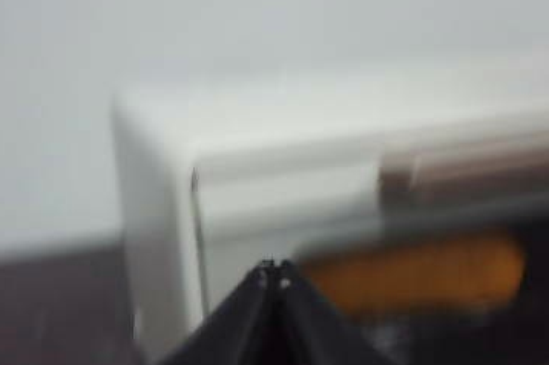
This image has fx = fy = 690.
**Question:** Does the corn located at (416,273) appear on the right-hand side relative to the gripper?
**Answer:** Yep.

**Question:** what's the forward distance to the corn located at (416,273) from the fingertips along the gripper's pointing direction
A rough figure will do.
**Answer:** 6 in.

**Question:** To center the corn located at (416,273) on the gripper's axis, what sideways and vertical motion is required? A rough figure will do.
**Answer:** 2 in right; 3 in down.

